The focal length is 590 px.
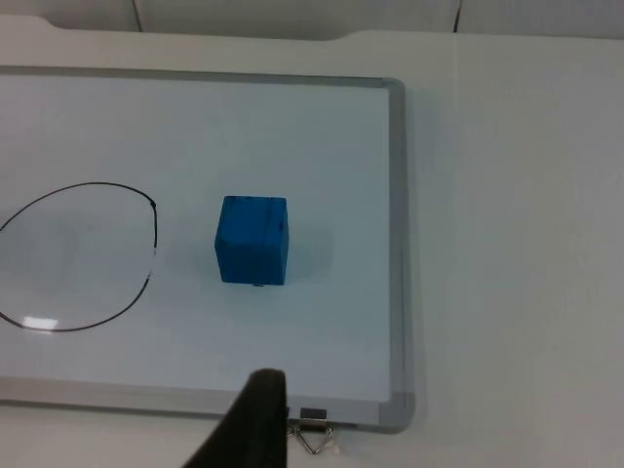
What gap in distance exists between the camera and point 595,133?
1.951 ft

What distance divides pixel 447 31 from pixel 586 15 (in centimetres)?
15.9

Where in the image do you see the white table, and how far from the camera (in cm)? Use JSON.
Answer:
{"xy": [517, 245], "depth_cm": 50.4}

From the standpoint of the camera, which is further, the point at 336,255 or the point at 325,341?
the point at 336,255

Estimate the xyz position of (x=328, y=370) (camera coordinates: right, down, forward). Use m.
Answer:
(0.012, 0.086, 0.427)

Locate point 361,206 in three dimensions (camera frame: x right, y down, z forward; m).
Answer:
(0.045, -0.040, 0.530)

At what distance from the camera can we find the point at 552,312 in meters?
0.460

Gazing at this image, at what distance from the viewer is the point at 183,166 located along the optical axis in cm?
56.6

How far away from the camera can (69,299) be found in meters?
0.470

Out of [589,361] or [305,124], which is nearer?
[589,361]

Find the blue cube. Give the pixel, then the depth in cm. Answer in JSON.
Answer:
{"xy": [252, 241], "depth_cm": 43.5}

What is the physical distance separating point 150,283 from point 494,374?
0.272 meters

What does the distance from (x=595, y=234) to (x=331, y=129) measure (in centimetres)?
26.1

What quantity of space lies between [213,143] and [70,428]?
0.972 feet

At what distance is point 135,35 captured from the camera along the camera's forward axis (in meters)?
0.727

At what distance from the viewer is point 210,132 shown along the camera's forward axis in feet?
1.962

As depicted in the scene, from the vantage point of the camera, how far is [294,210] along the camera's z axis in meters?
0.527

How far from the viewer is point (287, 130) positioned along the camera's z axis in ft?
1.962

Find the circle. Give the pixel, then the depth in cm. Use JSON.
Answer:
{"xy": [79, 255], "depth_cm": 49.8}

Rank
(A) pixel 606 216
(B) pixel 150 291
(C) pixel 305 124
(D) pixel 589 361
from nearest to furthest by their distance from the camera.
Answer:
(D) pixel 589 361
(B) pixel 150 291
(A) pixel 606 216
(C) pixel 305 124

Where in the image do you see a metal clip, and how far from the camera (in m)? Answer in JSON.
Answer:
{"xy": [312, 429], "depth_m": 0.403}
